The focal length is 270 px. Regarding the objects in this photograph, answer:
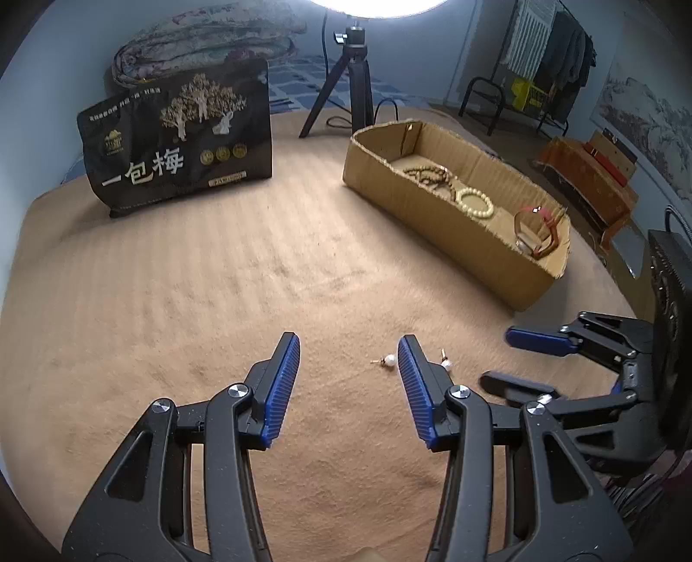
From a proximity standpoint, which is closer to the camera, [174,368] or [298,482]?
[298,482]

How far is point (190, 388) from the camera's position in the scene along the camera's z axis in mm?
154

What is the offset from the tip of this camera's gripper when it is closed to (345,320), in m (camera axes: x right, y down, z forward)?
(-0.001, 0.002, 0.074)

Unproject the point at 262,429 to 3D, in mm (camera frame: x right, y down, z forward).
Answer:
(-25, 46, 66)

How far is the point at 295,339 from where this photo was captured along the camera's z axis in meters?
0.114

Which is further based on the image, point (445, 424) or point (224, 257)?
point (224, 257)

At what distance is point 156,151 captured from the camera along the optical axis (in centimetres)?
21.7

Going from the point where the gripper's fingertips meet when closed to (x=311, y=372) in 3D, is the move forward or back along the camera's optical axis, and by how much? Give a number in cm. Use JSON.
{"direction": "forward", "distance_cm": 4.6}

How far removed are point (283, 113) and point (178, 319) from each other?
0.431 metres

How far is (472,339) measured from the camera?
208 millimetres

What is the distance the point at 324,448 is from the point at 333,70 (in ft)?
1.360

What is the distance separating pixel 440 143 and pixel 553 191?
141.8 cm

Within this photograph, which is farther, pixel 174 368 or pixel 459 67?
pixel 459 67

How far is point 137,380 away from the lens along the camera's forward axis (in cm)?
14.5

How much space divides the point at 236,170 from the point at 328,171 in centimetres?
11.6

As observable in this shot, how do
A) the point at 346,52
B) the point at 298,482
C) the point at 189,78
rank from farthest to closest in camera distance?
the point at 346,52 → the point at 189,78 → the point at 298,482

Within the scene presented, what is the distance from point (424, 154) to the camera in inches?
14.64

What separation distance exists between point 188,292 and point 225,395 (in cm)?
16.1

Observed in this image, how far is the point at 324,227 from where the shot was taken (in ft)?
0.860

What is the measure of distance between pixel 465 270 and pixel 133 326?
31.5 centimetres

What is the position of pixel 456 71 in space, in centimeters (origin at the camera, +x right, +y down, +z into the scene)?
(87.0, -159.4, 153.2)

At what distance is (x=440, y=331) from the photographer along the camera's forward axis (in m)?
0.209

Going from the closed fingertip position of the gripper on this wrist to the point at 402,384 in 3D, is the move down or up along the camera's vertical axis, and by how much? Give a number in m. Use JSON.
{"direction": "down", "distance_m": 0.046}

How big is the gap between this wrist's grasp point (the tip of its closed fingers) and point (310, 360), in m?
0.064

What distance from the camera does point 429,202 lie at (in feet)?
0.743

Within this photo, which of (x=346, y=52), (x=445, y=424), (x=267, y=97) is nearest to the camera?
(x=445, y=424)

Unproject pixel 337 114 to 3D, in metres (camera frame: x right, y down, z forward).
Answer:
(-0.019, -0.308, 0.455)
